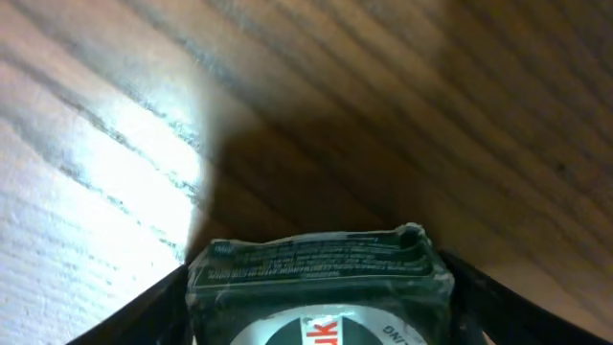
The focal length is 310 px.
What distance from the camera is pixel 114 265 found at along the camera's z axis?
9.5 cm

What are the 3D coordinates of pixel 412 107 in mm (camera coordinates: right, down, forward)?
(28, -16, 80)

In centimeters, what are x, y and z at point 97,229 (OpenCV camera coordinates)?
(-6.1, 1.7, 9.0)

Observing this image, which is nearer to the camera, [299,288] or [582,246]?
[299,288]

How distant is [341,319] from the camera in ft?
0.235

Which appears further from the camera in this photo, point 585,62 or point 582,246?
point 582,246

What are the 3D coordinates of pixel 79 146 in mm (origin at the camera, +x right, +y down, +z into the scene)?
(-59, -7, 81)

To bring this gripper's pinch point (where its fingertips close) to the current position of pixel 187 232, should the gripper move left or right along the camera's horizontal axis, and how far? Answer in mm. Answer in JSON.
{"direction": "left", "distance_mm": 34}

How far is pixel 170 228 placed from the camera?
0.091 metres

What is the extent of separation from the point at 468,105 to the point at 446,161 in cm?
1.6

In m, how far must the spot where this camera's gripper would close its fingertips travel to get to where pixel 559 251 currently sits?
0.083

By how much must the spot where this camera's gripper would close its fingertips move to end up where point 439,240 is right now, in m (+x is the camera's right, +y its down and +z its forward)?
(0.042, -0.013, 0.001)

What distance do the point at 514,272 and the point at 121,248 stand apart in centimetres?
12.6

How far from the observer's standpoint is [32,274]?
0.313 ft

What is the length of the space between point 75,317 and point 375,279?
101mm

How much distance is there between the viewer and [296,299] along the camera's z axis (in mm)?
70

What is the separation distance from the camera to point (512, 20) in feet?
0.239

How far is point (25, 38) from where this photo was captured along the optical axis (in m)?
0.071

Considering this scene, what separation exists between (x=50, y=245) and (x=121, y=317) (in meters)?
0.048

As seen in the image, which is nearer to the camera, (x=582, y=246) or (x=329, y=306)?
(x=329, y=306)

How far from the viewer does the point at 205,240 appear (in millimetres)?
93

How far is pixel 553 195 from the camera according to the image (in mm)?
91

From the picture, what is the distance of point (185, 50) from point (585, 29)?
96 mm

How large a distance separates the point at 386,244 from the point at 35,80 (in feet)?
0.318
